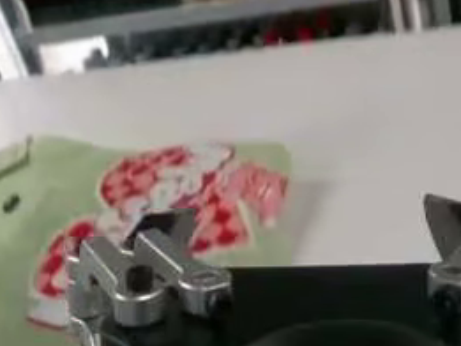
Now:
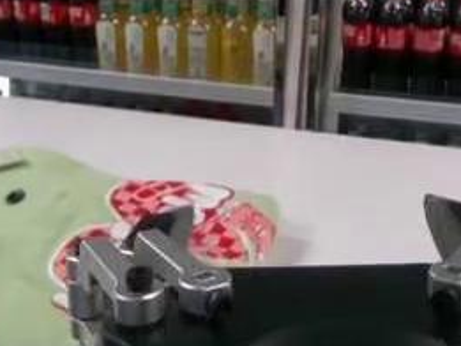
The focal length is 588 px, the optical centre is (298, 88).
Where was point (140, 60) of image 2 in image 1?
out of view
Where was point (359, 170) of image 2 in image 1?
out of view
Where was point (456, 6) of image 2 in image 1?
out of view
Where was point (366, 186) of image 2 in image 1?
out of view
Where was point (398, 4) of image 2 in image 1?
out of view
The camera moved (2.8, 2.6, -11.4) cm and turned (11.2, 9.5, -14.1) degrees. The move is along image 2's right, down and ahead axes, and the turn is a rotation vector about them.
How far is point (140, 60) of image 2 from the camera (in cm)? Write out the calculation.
In image 1: out of view, so can't triangulate
Depth ≈ 127.8 cm
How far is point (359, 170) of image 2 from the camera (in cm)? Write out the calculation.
In image 1: out of view, so can't triangulate
Depth ≈ 61.7 cm
